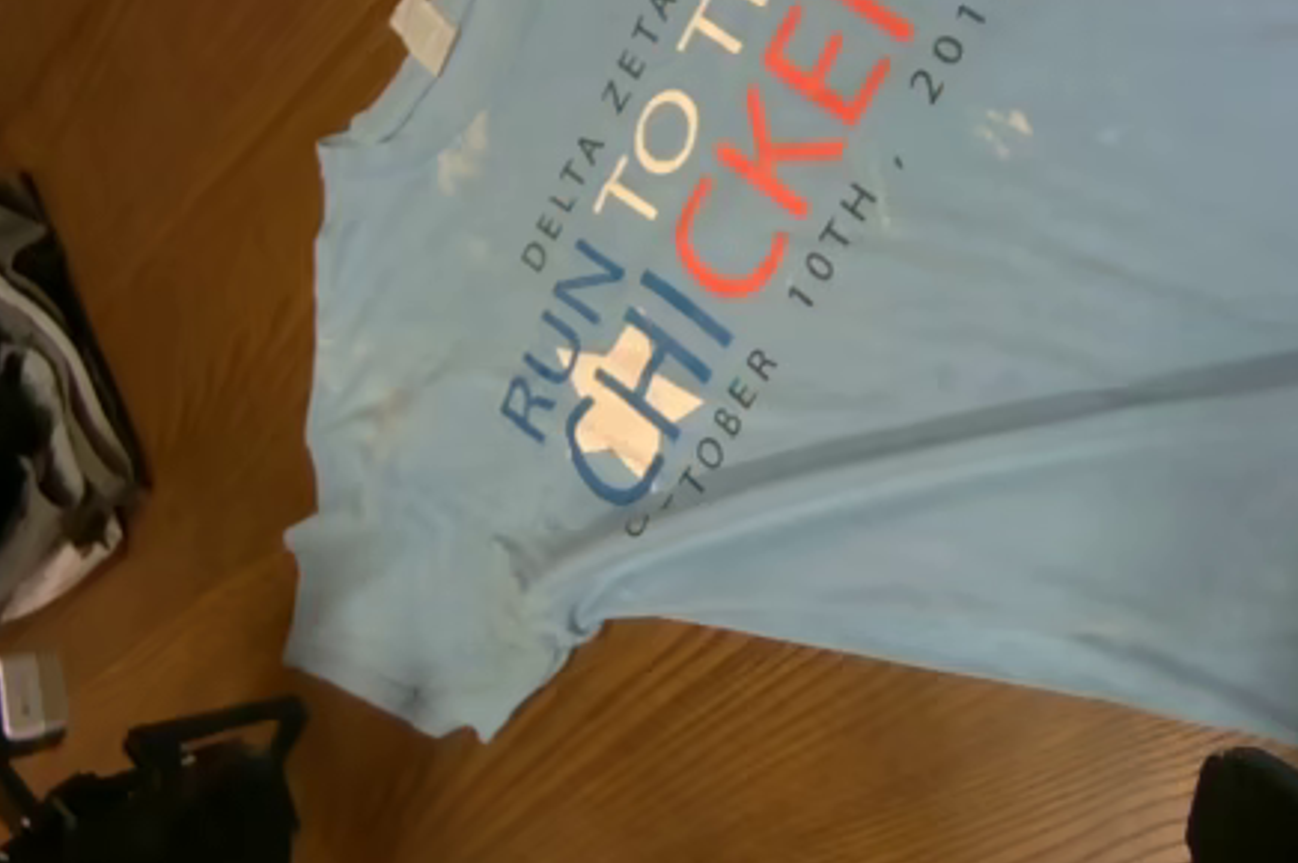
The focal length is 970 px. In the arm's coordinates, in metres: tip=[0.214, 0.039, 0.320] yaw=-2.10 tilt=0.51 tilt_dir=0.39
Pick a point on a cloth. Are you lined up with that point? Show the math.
Cloth: pixel (1007, 296)
Spot straight below the gripper: (1069, 435)
Gap right in the picture ≈ -0.028 m
Gap up in the picture ≈ 0.056 m
Picture right, in the arm's axes = (cos(yaw), sin(yaw)) = (cos(-2.10), sin(-2.10)) = (-0.505, -0.863)
Picture up, in the arm's axes = (-sin(yaw), cos(yaw)) = (0.863, -0.505)
Move = gap right × picture right + gap up × picture up = -0.028 × (-0.505, -0.863) + 0.056 × (0.863, -0.505) = (0.062, -0.004) m
Target = tip + move = (0.214, 0.039) + (0.062, -0.004) = (0.276, 0.035) m
Length of the move = √(0.062² + (-0.004)²) = 0.062 m
Lined up (within 0.02 m)? 0.062 ≥ 0.02, so no
